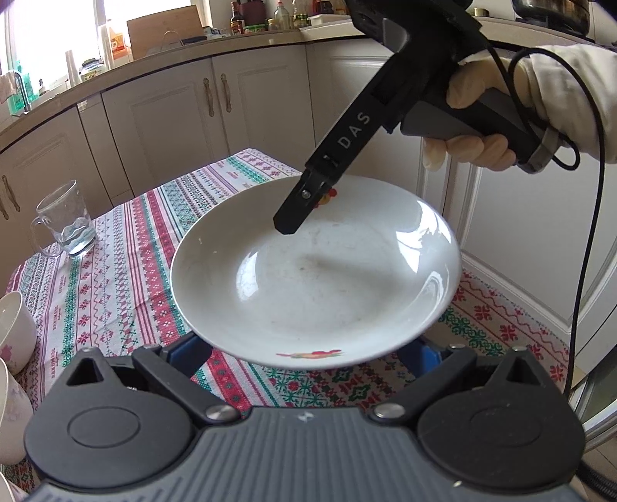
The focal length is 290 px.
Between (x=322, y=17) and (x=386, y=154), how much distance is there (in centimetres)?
69.3

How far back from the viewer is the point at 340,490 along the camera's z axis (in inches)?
1.49

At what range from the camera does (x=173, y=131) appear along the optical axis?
82.4 cm

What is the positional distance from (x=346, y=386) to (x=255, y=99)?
1021 mm

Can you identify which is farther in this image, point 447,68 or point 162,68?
point 162,68

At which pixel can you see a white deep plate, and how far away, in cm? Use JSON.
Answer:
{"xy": [316, 278], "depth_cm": 18.4}

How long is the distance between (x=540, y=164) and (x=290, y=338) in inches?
8.35

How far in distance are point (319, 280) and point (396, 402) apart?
124mm

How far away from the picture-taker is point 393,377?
17.4cm

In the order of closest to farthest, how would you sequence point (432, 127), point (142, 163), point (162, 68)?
1. point (432, 127)
2. point (162, 68)
3. point (142, 163)

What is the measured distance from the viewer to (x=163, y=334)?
0.22 m

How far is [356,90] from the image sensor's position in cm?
82.2

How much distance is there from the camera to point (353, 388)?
0.566 feet

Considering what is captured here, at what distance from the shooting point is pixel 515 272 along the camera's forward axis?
0.64 m

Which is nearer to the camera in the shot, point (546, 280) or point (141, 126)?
point (546, 280)

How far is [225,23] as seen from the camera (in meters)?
1.01

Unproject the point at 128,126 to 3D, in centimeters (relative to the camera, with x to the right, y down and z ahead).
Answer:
(-56.9, -42.9, 72.3)

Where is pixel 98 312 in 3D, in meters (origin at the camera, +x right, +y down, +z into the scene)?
(-0.223, 0.057, 0.247)
